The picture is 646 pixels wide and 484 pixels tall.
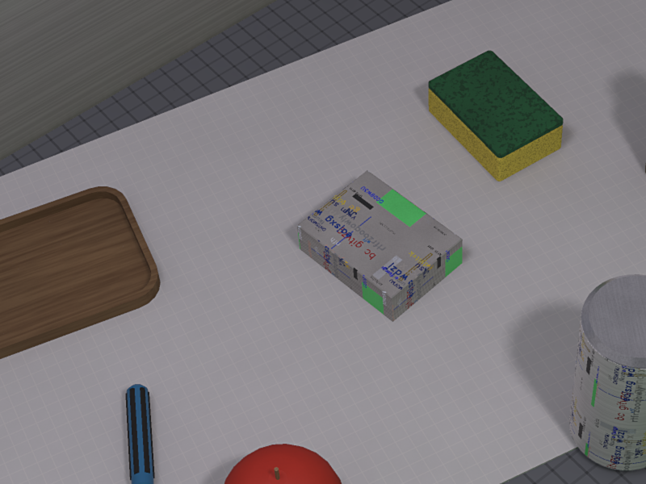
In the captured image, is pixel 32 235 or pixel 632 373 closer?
pixel 632 373

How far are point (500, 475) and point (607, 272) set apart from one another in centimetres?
17.7

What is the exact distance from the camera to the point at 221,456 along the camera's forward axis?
995 mm

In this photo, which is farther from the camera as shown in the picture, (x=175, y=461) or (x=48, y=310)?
(x=48, y=310)

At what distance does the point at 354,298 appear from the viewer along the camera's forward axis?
106.7cm

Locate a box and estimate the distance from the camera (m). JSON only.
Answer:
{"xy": [380, 244], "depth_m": 1.058}

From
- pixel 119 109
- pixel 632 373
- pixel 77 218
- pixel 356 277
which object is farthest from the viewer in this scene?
pixel 119 109

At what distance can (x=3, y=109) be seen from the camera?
4.631ft

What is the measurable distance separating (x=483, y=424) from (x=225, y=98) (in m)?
0.346

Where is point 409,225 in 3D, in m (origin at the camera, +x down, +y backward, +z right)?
(-0.011, -1.067, 0.059)

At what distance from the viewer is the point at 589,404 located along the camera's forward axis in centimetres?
93.2

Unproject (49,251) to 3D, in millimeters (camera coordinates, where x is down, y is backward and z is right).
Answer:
(7, -1105, -193)

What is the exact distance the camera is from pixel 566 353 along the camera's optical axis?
102.7 centimetres

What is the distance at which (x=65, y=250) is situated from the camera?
1105mm

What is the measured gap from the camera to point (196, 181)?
1.142 meters

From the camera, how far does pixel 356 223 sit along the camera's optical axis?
42.18 inches

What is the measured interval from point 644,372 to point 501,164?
26.6 cm

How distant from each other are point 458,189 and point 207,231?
0.182m
